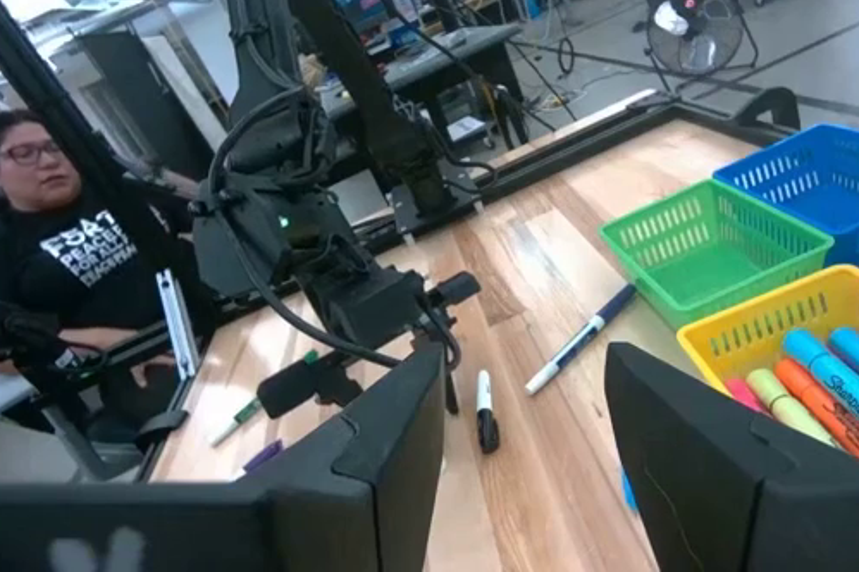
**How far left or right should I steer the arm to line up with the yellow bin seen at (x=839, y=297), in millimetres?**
212 mm to the right

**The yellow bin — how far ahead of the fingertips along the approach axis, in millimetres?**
About 213 mm

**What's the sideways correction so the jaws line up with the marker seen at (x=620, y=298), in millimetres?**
116 mm to the right

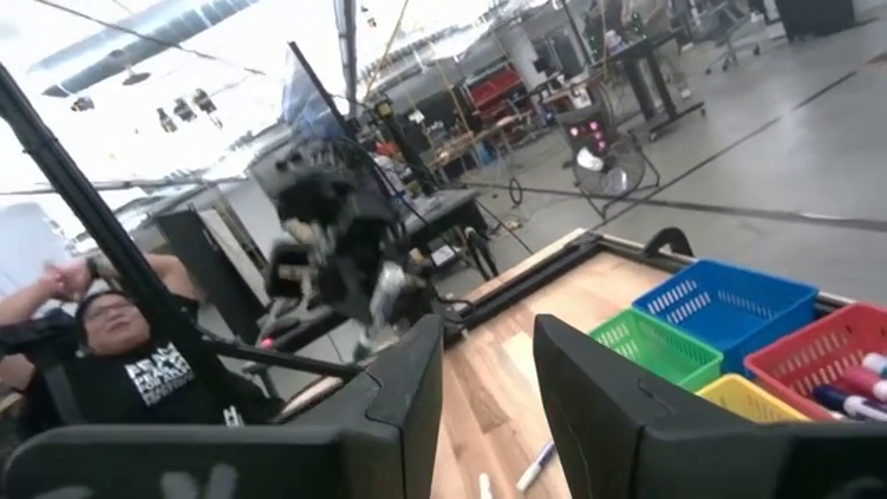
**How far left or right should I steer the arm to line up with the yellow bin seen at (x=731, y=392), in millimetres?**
229 mm to the right

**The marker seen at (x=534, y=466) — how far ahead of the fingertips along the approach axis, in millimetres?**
About 260 mm

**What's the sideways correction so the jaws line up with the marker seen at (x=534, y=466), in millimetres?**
81 mm to the right

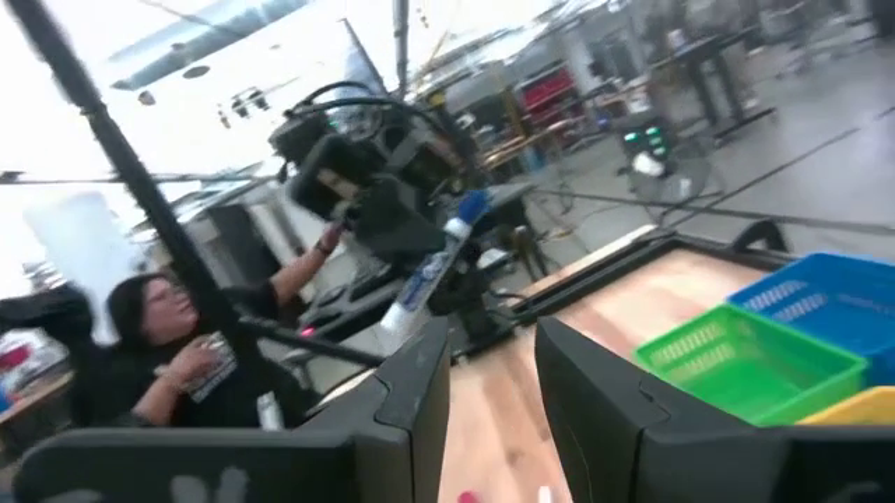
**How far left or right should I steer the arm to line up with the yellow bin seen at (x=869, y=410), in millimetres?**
262 mm to the right

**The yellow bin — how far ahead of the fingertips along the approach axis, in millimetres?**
About 143 mm

